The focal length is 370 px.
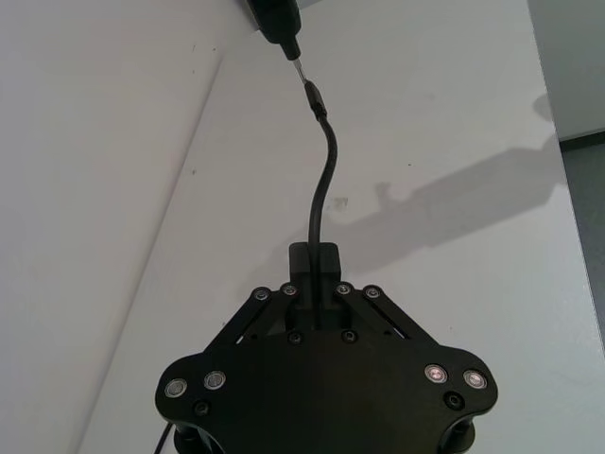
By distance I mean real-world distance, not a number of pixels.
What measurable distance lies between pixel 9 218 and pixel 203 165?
1.008 feet

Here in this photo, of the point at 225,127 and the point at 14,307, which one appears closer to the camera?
the point at 14,307

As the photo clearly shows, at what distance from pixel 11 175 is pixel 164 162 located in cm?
26.3

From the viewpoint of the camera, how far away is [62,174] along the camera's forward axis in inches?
20.40

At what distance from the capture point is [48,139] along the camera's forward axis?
503mm

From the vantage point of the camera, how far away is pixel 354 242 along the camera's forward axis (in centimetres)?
43.6

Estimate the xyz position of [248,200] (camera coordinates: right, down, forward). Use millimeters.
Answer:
(-85, -31, 566)

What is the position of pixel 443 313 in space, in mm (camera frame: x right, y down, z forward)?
(129, 85, 343)

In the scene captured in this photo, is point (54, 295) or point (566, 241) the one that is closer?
point (566, 241)

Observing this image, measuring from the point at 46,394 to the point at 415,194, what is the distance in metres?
0.491

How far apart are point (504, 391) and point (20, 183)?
0.575 metres

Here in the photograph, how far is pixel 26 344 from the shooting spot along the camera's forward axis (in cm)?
42.8

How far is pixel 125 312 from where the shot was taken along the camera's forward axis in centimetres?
54.2

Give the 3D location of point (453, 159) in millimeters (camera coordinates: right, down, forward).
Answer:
(178, -74, 444)

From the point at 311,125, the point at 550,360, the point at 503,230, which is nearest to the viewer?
the point at 550,360

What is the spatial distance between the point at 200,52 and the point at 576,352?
2.796 feet

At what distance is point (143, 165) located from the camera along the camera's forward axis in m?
0.647

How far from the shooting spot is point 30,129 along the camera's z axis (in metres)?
0.482

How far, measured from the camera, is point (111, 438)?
40.7cm

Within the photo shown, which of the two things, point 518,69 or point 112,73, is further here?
point 112,73

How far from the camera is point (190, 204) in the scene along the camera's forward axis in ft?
2.048

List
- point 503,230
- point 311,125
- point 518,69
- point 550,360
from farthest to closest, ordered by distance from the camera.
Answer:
point 311,125 > point 518,69 > point 503,230 > point 550,360

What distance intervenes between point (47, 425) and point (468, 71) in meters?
0.692
